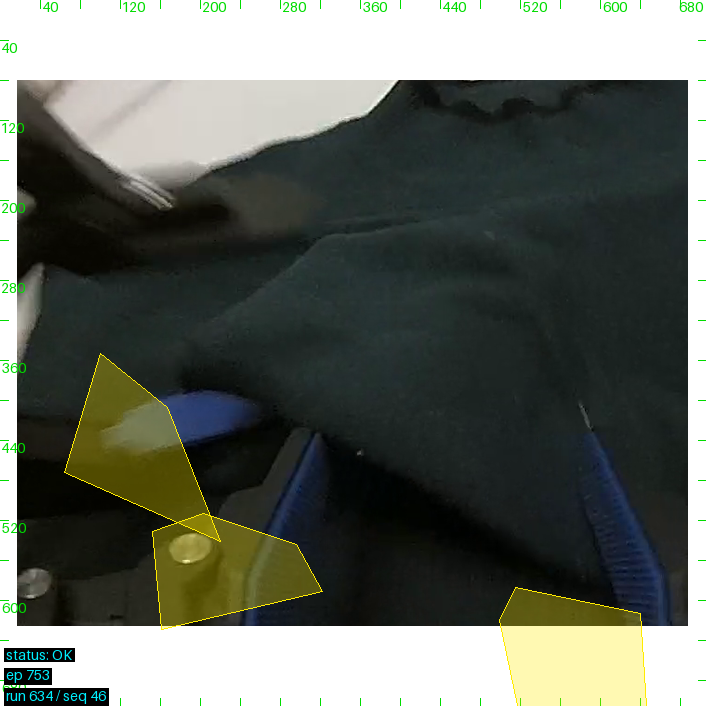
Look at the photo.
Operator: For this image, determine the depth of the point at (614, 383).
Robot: about 12.9 cm
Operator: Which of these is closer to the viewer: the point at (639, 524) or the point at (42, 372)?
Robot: the point at (639, 524)
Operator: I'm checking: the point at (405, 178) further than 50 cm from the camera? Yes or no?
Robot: no
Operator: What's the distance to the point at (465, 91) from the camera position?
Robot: about 23.0 cm
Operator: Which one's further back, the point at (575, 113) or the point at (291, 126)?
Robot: the point at (291, 126)
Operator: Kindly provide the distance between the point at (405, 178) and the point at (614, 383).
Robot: about 12.0 cm
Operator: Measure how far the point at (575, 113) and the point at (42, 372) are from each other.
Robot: about 25.2 cm
